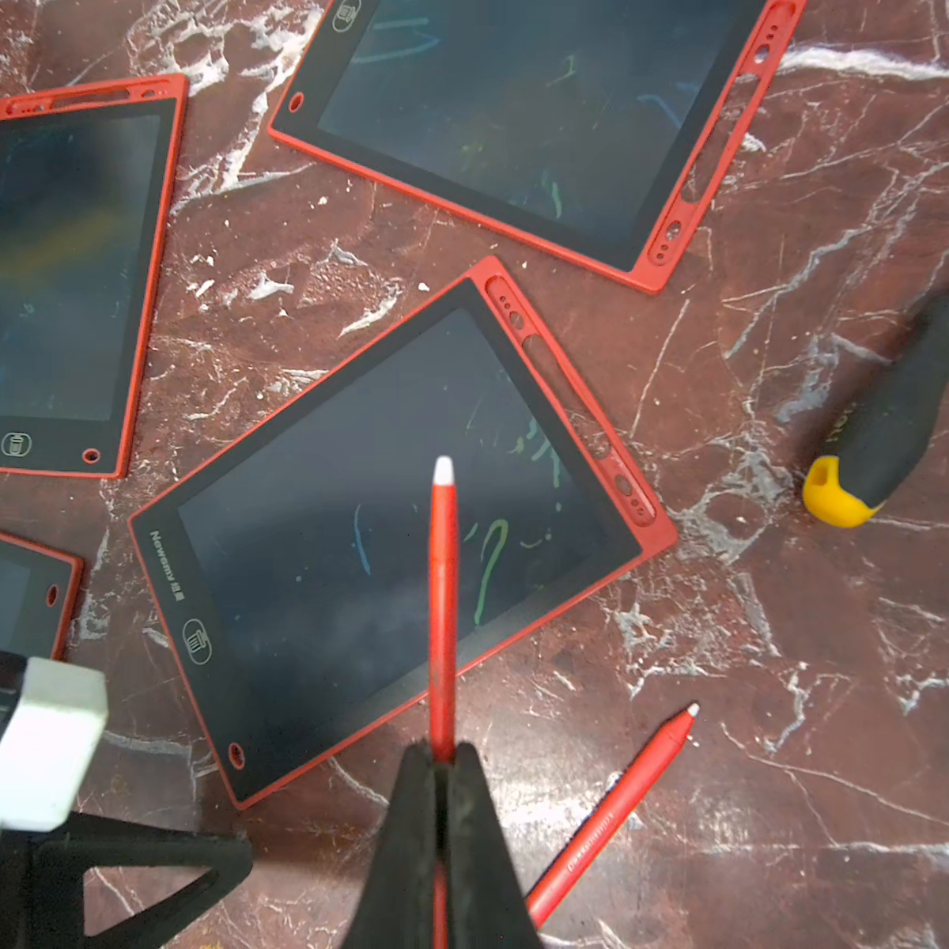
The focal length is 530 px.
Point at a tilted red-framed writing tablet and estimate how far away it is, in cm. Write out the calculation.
Pixel: (398, 534)
Edges: (175, 656), (564, 414)
Apparent span = √((564 − 175)² + (656 − 414)²) = 458 px
Physical span ≈ 21.3 cm
Distance = focal length × physical span / apparent span = 530 × 21.3 / 458 = 24.6 cm
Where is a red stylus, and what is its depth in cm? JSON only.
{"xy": [444, 591], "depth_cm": 8.4}
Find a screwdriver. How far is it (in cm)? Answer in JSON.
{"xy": [906, 402], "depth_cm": 18.3}
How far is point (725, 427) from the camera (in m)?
0.218
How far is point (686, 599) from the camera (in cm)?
21.2
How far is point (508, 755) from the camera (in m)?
0.220
